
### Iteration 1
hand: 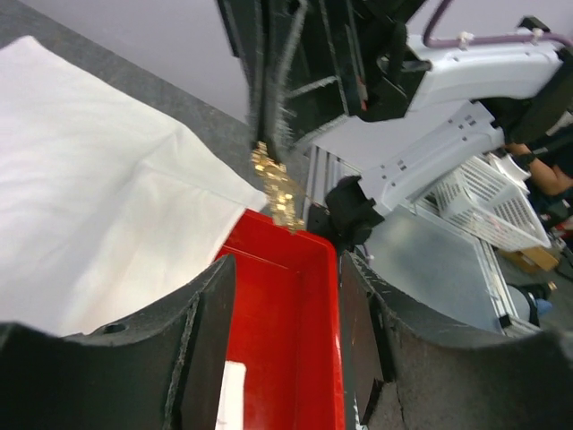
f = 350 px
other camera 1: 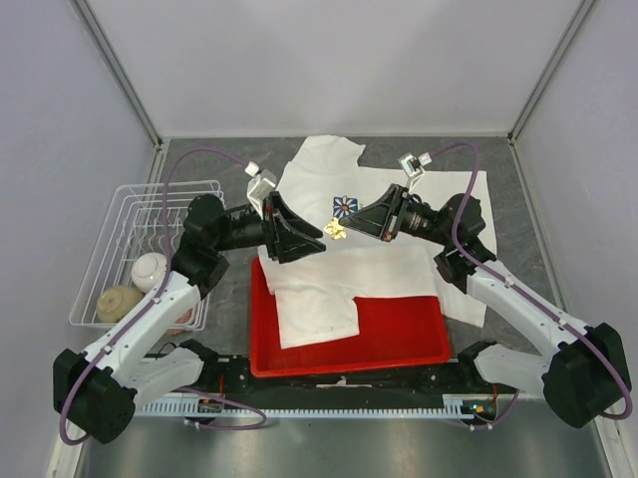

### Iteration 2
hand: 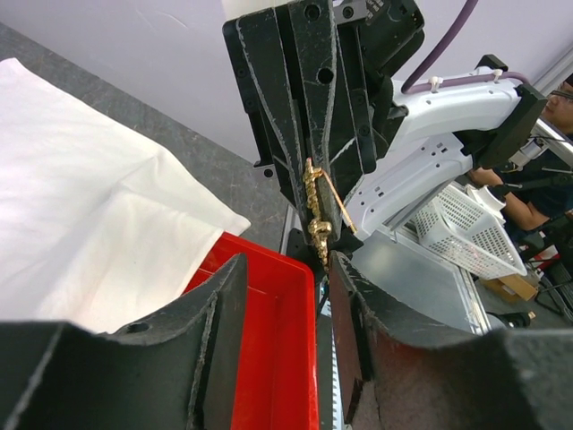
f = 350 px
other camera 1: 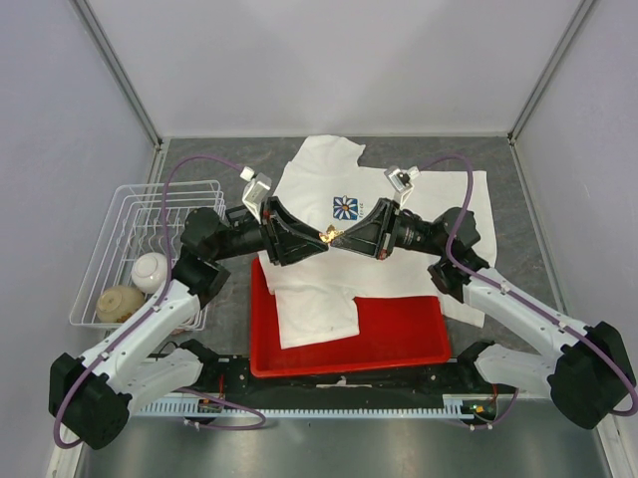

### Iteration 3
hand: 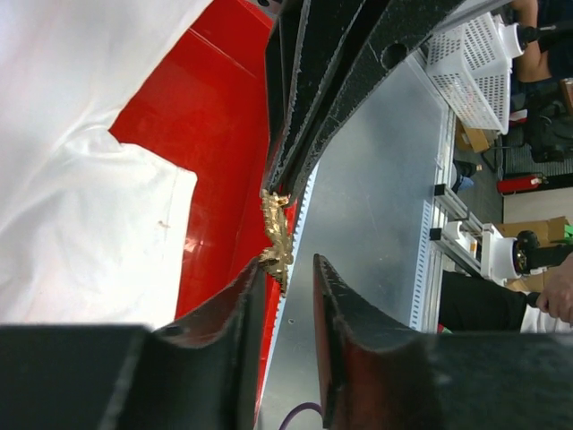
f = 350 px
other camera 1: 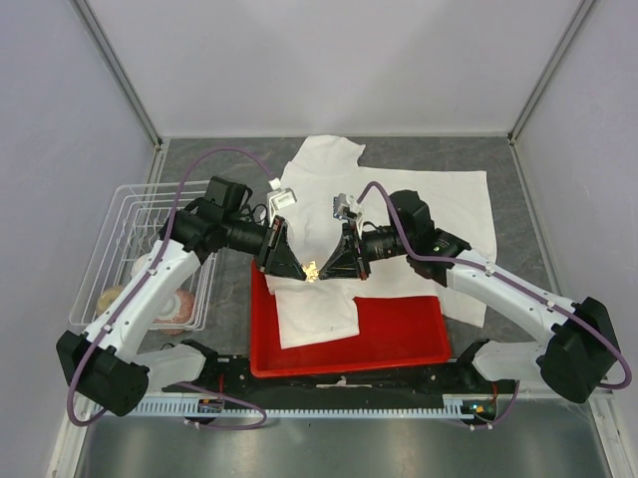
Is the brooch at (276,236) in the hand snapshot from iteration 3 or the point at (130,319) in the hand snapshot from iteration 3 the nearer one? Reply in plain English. Between the brooch at (276,236) in the hand snapshot from iteration 3 and the point at (130,319) in the hand snapshot from iteration 3, the one more in the foreground is the brooch at (276,236) in the hand snapshot from iteration 3.
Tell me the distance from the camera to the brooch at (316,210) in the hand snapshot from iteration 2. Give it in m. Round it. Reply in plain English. The range from the camera to the brooch at (316,210) in the hand snapshot from iteration 2 is 0.15 metres.
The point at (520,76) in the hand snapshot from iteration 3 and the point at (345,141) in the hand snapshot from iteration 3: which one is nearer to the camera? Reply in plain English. From the camera's viewpoint, the closer of the point at (520,76) in the hand snapshot from iteration 3 and the point at (345,141) in the hand snapshot from iteration 3 is the point at (345,141) in the hand snapshot from iteration 3.
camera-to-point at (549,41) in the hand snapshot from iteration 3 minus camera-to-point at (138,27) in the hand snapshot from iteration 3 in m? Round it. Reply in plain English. The depth gap between the point at (138,27) in the hand snapshot from iteration 3 and the farther point at (549,41) in the hand snapshot from iteration 3 is 0.92 metres.
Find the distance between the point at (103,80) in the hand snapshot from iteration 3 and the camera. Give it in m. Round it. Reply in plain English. Seen from the camera, the point at (103,80) in the hand snapshot from iteration 3 lies at a depth of 0.32 metres.
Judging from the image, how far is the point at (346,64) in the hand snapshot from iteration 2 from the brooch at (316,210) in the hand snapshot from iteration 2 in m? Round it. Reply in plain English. As the crow flies, the point at (346,64) in the hand snapshot from iteration 2 to the brooch at (316,210) in the hand snapshot from iteration 2 is 0.10 metres.
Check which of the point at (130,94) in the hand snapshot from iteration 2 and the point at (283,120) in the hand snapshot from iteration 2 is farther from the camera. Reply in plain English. Given the point at (130,94) in the hand snapshot from iteration 2 and the point at (283,120) in the hand snapshot from iteration 2, the farther one from the lens is the point at (130,94) in the hand snapshot from iteration 2.
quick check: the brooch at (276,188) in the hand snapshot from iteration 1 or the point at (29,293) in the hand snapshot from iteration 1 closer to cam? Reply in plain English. Measured from the camera, the closer of the brooch at (276,188) in the hand snapshot from iteration 1 and the point at (29,293) in the hand snapshot from iteration 1 is the brooch at (276,188) in the hand snapshot from iteration 1.
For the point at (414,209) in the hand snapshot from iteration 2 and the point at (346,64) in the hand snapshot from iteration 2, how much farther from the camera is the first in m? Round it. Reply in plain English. The distance from the camera to the point at (414,209) in the hand snapshot from iteration 2 exceeds that to the point at (346,64) in the hand snapshot from iteration 2 by 0.63 metres.
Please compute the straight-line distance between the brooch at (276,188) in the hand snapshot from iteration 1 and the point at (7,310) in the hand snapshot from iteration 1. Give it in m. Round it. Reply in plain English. Measured in 3D, the distance from the brooch at (276,188) in the hand snapshot from iteration 1 to the point at (7,310) in the hand snapshot from iteration 1 is 0.36 metres.
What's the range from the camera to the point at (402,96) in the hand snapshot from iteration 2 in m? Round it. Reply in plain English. Looking through the camera, the point at (402,96) in the hand snapshot from iteration 2 is about 0.36 metres away.
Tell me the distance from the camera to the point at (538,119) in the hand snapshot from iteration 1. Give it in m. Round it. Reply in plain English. The depth of the point at (538,119) in the hand snapshot from iteration 1 is 0.41 metres.
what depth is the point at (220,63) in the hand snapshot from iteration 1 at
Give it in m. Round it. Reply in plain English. The distance from the camera to the point at (220,63) in the hand snapshot from iteration 1 comes out to 0.71 metres.
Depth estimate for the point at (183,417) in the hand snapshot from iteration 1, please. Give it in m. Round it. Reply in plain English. The z-distance from the camera to the point at (183,417) in the hand snapshot from iteration 1 is 0.08 metres.
